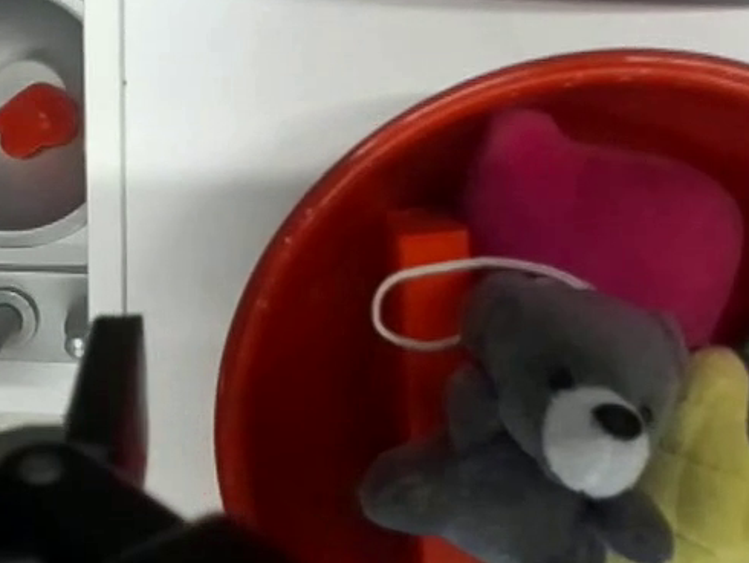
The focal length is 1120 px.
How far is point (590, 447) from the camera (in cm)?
19.3
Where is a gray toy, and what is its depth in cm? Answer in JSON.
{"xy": [509, 485], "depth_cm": 21.1}
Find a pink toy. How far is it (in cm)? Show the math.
Location: (598, 210)
Edge pixels: (474, 162), (734, 276)
Span in the image = √((734 - 474)² + (276 - 162)²) = 284 px
Real span ≈ 6.1 cm
Depth = focal length × real span / span in the image = 1120 × 6.1 / 284 = 24.1 cm
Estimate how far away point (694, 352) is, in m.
0.23
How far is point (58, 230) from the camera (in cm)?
65.9
